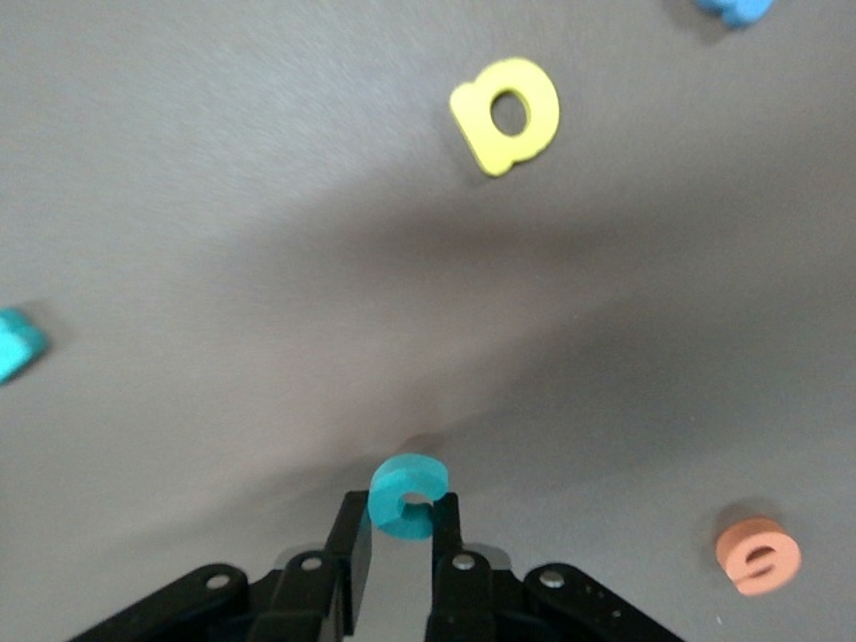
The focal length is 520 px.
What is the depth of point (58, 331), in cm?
15.4
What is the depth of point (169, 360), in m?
0.16
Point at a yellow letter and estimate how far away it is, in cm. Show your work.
Location: (518, 76)
Edge pixels: (464, 137), (554, 87)
Span in pixels = sqrt((554 - 464)**2 + (137 - 87)**2) = 103 px
Physical span ~ 2.6 cm
Distance from the camera = focal length * physical span / span in pixels = 520 * 2.6 / 103 = 13.1 cm
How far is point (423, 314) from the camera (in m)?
0.15
